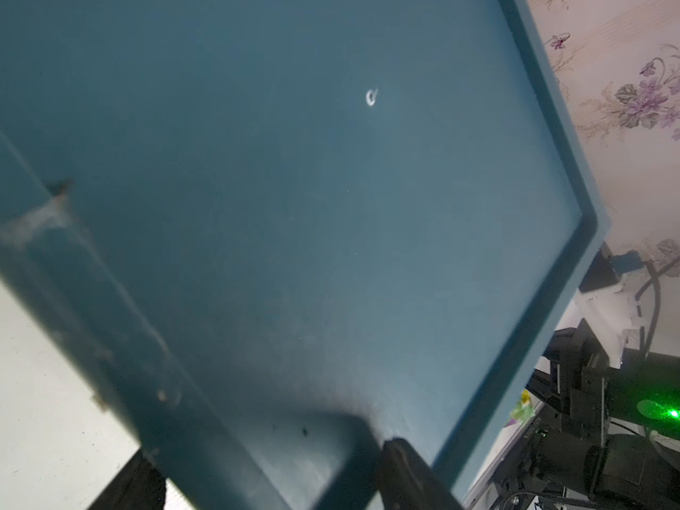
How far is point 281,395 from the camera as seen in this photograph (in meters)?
0.09

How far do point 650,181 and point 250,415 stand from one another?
772 mm

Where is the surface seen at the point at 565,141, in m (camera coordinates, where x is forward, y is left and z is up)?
(0.188, -0.101, 0.049)

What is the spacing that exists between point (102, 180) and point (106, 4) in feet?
0.12

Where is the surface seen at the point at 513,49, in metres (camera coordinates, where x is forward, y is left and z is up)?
(0.176, -0.075, 0.086)

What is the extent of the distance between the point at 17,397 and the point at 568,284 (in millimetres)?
314

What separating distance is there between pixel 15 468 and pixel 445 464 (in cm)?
26.0

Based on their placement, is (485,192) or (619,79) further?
(619,79)

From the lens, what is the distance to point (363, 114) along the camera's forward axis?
0.381 feet

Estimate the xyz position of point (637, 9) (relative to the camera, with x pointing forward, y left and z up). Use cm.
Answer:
(59.1, -41.0, 32.6)

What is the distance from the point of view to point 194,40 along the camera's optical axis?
0.08m

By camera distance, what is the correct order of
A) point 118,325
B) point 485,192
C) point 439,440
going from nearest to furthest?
1. point 118,325
2. point 439,440
3. point 485,192

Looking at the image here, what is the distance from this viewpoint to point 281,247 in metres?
0.09

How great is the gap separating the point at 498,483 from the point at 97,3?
0.56 metres

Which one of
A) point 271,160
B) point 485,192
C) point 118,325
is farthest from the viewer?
point 485,192

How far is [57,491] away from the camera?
0.681 ft

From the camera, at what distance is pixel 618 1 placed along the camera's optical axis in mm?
599

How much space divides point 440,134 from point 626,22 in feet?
2.15

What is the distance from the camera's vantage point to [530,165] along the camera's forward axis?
0.571ft

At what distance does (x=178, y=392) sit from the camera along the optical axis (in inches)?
2.58

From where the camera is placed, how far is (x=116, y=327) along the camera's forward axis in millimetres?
59

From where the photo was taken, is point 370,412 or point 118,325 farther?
point 370,412

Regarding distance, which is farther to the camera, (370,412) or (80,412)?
(80,412)
